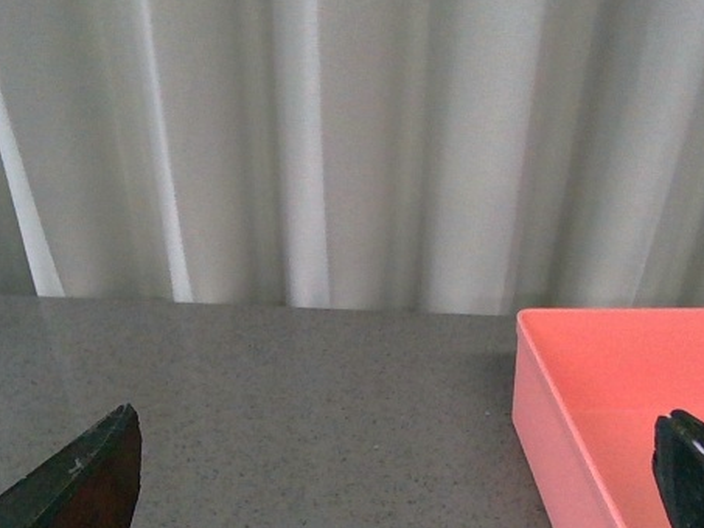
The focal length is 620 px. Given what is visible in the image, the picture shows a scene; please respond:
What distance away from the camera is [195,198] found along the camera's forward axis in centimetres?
65.1

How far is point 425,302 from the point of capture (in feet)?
2.367

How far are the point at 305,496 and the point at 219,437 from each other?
9.9 cm

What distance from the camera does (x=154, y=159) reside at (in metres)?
0.644

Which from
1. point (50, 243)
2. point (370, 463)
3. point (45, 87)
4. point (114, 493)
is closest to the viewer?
point (114, 493)

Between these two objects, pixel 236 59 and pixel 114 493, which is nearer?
pixel 114 493

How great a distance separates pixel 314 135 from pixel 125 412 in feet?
1.733

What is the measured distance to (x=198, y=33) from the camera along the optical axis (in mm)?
581

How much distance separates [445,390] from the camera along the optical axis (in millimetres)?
569

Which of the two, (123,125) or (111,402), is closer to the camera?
(111,402)

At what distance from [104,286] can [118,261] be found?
0.036 m

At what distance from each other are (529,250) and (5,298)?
605mm

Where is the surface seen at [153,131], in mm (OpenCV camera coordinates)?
(-201, -134, 624)

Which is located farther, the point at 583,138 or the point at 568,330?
the point at 583,138

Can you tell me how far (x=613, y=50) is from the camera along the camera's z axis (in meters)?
0.585

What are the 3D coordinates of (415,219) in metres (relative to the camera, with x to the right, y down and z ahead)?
(0.069, -0.048, 0.683)

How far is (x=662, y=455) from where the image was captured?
98 millimetres

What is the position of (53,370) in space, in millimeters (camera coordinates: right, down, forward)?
(-293, 105, 594)

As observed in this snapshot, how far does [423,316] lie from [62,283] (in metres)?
0.417

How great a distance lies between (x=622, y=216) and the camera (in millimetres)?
635

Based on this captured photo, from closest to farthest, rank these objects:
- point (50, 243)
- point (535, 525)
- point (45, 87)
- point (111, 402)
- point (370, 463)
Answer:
point (535, 525) → point (370, 463) → point (111, 402) → point (45, 87) → point (50, 243)

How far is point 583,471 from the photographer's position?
1.142 feet

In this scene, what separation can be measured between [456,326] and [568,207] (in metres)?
0.176
